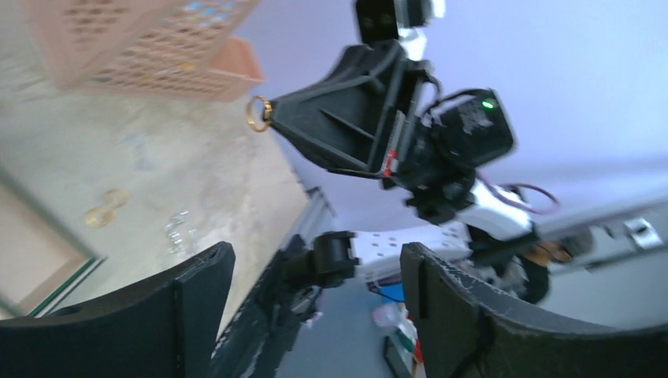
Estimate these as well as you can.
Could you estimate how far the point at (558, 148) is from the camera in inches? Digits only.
27.7
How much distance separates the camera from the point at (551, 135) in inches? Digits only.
27.3
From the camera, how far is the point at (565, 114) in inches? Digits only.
26.4
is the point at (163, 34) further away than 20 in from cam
no
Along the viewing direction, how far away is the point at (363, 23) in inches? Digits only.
11.1
